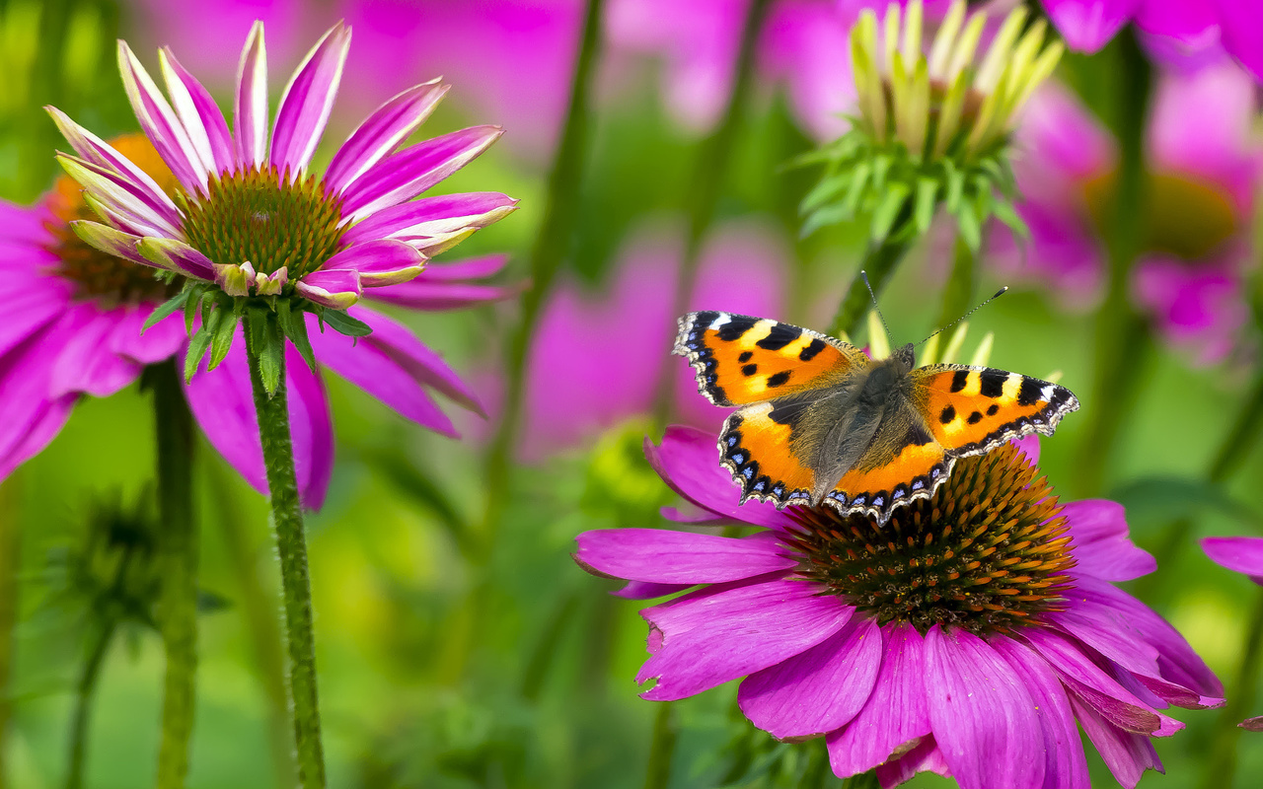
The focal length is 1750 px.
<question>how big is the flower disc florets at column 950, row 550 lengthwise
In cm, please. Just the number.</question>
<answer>3.5</answer>
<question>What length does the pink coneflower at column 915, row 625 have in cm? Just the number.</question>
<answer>8.1</answer>
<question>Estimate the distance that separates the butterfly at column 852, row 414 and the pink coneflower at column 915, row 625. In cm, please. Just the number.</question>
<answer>3.4</answer>
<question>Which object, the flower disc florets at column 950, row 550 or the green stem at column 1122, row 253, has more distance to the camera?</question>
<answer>green stem</answer>
